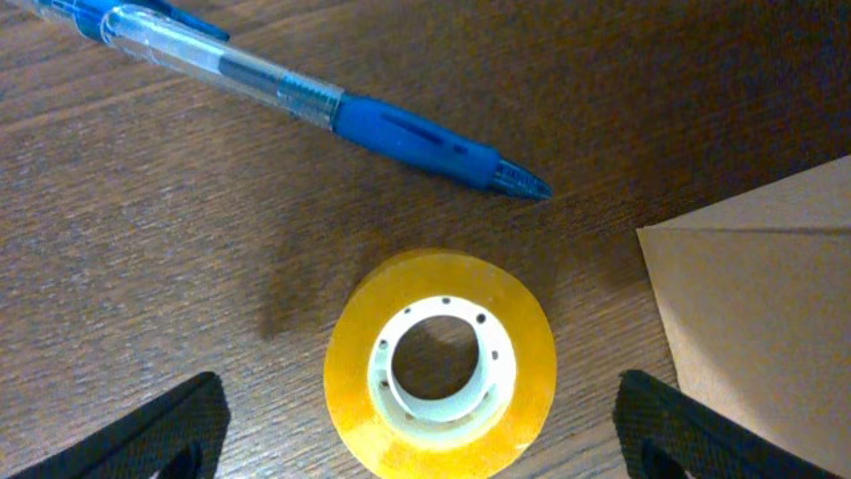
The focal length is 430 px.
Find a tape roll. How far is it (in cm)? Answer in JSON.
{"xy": [456, 437], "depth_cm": 10.2}
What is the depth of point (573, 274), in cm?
12.2
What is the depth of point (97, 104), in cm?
10.7
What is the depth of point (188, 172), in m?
0.110
